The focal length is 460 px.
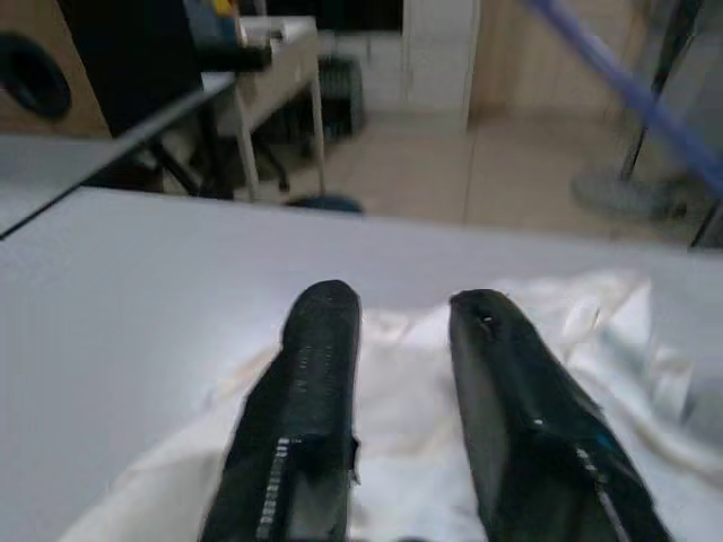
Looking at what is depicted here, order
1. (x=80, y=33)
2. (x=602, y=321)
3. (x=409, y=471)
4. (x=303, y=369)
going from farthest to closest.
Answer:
(x=80, y=33)
(x=602, y=321)
(x=409, y=471)
(x=303, y=369)

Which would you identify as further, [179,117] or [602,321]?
[179,117]

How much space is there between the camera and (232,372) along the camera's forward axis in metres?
0.336

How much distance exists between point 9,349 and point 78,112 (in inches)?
16.68

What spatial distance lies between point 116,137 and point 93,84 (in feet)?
0.259

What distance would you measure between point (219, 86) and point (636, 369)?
84.2cm

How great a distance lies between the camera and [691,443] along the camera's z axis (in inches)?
10.83

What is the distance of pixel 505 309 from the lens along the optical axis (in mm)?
82

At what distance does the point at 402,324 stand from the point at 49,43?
1.999ft

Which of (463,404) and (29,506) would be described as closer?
(463,404)

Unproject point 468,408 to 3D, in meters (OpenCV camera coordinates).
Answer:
(0.019, 0.024, 0.083)

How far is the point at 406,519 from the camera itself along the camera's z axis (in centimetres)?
21.0

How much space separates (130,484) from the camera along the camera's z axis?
8.85 inches

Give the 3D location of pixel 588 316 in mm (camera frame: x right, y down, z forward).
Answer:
(156, 30, 320)

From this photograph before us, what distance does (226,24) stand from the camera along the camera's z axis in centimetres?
93.7

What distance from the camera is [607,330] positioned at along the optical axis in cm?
30.9

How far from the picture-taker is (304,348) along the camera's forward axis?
2.75 inches

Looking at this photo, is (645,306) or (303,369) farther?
(645,306)

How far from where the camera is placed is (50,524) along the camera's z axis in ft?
0.831

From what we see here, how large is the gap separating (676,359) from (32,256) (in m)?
0.584

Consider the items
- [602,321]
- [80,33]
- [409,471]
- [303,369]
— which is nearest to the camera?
[303,369]

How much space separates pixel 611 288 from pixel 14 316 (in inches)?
19.62

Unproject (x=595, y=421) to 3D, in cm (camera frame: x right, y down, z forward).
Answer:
(3.2, 2.0, 6.3)
